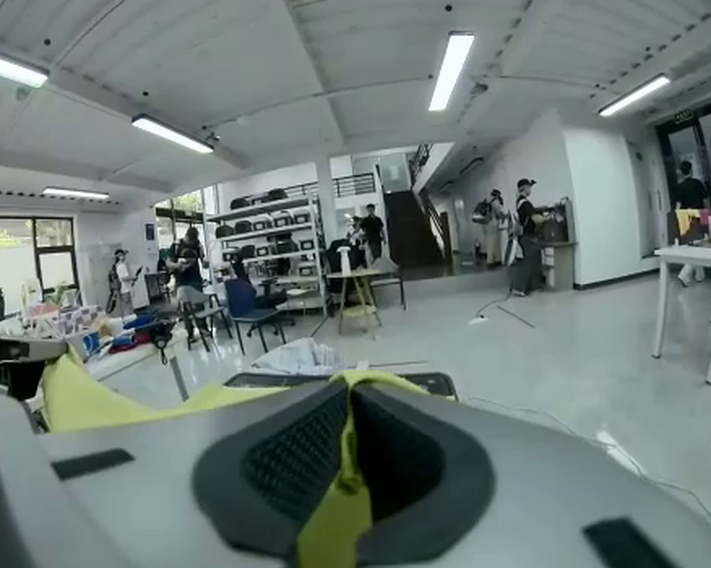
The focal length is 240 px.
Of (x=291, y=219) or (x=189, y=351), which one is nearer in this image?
(x=189, y=351)

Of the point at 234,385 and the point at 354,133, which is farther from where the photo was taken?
the point at 354,133

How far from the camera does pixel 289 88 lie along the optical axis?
2.15m

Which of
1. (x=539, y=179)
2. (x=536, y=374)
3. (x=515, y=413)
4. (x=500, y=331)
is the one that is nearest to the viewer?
(x=515, y=413)

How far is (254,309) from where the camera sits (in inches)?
104.73

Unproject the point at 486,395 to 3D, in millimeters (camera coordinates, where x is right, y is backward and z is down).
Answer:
(799, -1350, 695)

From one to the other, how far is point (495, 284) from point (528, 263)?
0.71 metres

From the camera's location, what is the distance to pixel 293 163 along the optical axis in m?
3.83

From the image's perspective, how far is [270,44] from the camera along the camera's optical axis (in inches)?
57.67

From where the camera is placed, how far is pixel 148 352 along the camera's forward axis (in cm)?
65.4

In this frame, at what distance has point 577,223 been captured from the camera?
8.784 feet

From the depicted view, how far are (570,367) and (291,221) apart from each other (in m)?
3.74

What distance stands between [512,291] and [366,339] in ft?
8.01

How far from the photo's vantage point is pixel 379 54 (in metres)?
1.78

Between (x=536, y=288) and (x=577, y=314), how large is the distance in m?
1.30

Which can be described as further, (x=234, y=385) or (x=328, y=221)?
(x=328, y=221)

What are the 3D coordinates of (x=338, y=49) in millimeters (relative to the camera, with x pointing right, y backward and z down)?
(-156, -1675, -2138)

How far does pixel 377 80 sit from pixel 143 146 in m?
3.21

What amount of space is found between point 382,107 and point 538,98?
2.24 meters

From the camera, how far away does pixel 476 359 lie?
1778 millimetres

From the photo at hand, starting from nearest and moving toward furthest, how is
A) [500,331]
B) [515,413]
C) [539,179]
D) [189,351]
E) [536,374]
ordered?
[515,413], [536,374], [500,331], [189,351], [539,179]

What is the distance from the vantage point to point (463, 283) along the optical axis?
3905 mm

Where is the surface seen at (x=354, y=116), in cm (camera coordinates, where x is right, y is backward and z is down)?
(-1.1, -297.3, -234.4)
